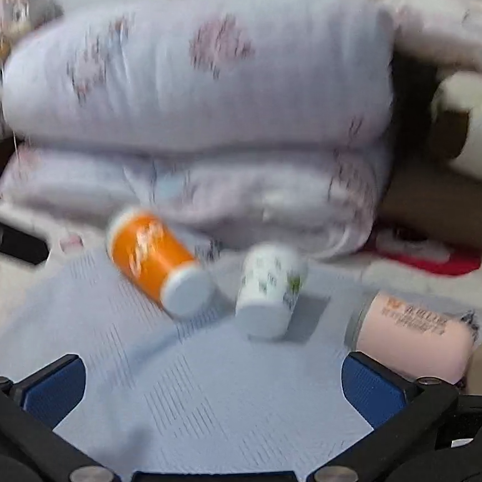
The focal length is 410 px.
Suppose the white paper cup at x=275, y=271 and the orange cup at x=145, y=251 swapped positions. From the camera's view, which side of the white paper cup at x=275, y=271 would the orange cup at x=145, y=251 sit on, left or right?
A) left
B) right
Answer: B
If the camera had to face the orange cup at x=145, y=251 squarely, which way would it rotate, left or right?
A) left
B) right
Answer: A
